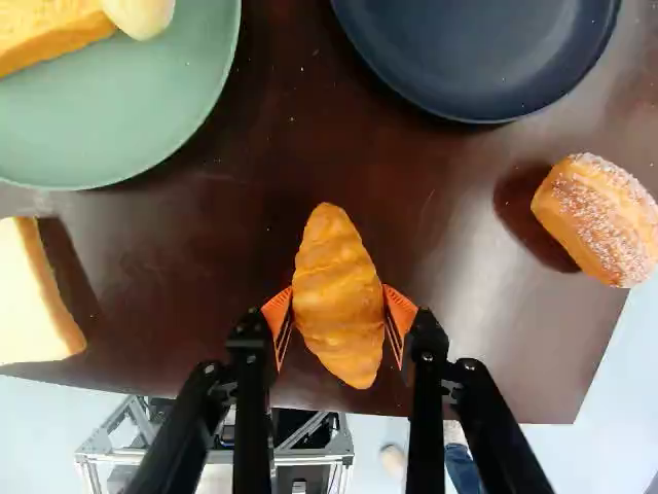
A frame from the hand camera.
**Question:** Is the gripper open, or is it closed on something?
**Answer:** It is closed around a croissant.

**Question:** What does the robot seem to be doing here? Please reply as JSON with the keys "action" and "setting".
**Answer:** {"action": "handling bread items", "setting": "a table with plates"}

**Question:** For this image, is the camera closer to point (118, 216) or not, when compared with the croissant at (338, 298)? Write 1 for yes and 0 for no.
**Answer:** 0

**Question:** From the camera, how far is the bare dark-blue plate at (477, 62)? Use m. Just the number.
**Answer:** 0.197

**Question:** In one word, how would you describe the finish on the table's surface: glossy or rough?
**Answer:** Glossy

